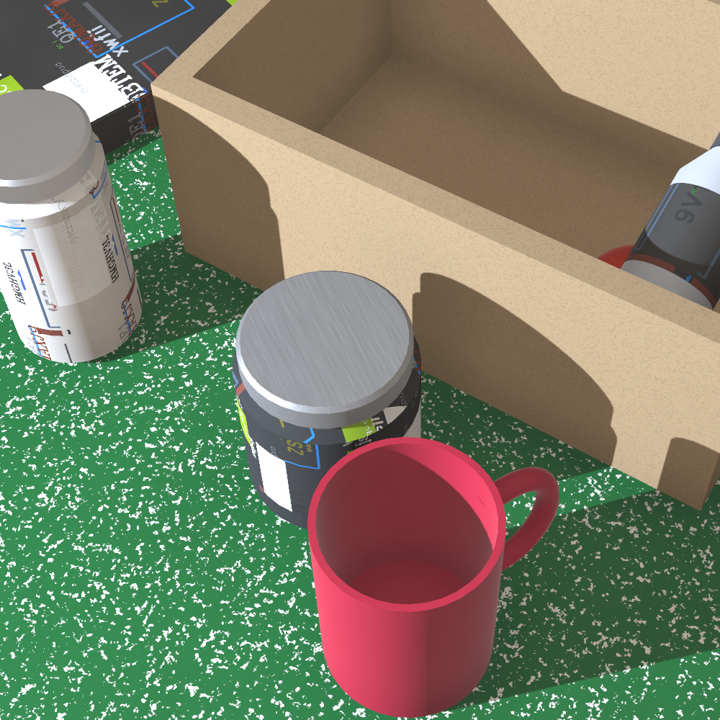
Operator: Is the mug near (415,553)'s width bigger than 8 inches?
(A) No (B) Yes
Robot: (A)
Operator: Quick one: depth of the jar near (61,232)?
(A) 129 inches (B) 42 inches (C) 24 inches (D) 74 inches
Robot: (C)
